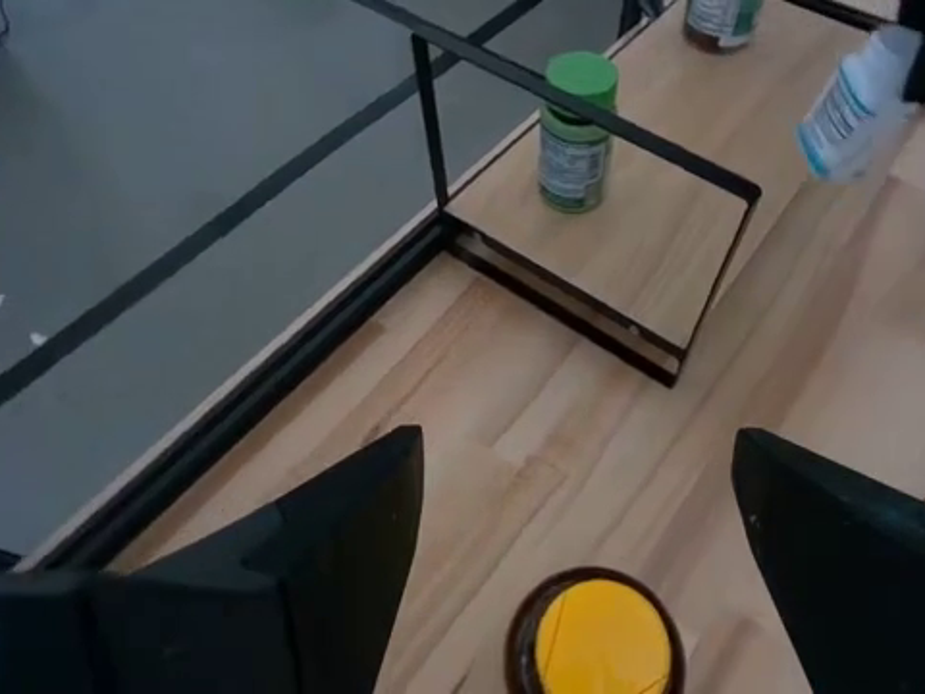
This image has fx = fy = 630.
I need the distance from the fingertips to the small white bottle at (858, 116). In metres, please.
0.354 metres
